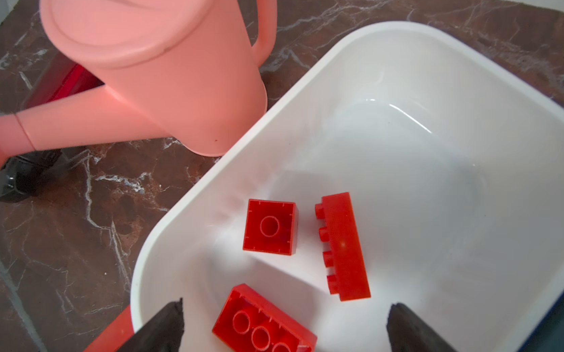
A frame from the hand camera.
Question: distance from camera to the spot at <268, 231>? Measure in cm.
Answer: Roughly 14.7 centimeters

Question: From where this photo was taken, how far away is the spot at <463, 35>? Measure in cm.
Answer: Roughly 21.2 centimeters

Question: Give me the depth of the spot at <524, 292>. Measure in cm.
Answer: Roughly 11.0 centimeters

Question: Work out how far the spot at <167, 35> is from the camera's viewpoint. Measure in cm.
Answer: Roughly 10.3 centimeters

